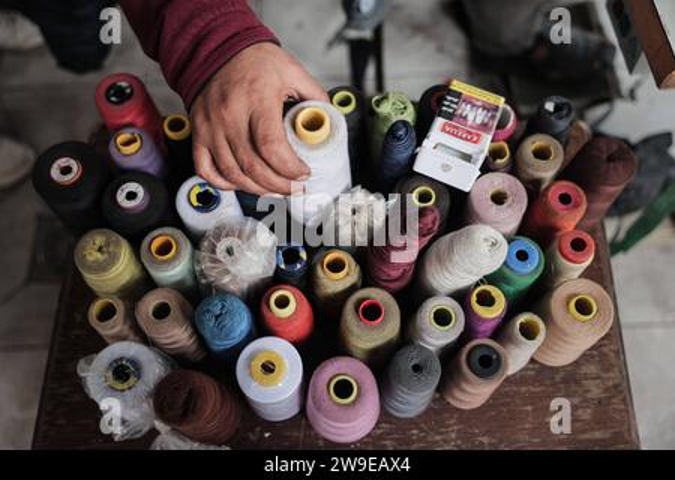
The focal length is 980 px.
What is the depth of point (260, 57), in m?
0.891
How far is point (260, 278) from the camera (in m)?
0.942
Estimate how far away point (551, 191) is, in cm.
95.6
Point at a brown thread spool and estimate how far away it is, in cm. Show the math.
Position in the image: (573, 321)
Edge pixels: (546, 363), (597, 284)
Span in the image = sqrt((597 - 546)^2 + (363 - 284)^2) = 94 px
True span: about 9.0 cm
Distance = focal length * true span / span in the image = 980 * 9.0 / 94 = 93.8 cm
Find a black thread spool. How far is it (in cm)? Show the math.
Position in the image: (72, 183)
Edge pixels: (60, 144), (87, 230)
Span in the image = sqrt((87 - 60)^2 + (230 - 144)^2) = 90 px
True span: about 8.8 cm
Distance = focal length * true span / span in the image = 980 * 8.8 / 90 = 95.8 cm
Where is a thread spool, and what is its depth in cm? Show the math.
Position in the image: (320, 156)
Edge pixels: (314, 222), (318, 102)
Span in the image = sqrt((318 - 314)^2 + (222 - 102)^2) = 120 px
True span: about 11.1 cm
Distance = focal length * true span / span in the image = 980 * 11.1 / 120 = 90.7 cm
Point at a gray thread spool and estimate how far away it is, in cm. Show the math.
Position in the image: (410, 381)
Edge pixels: (398, 416), (423, 347)
Span in the image = sqrt((423 - 398)^2 + (416 - 347)^2) = 73 px
True span: about 6.8 cm
Distance = focal length * true span / span in the image = 980 * 6.8 / 73 = 91.3 cm
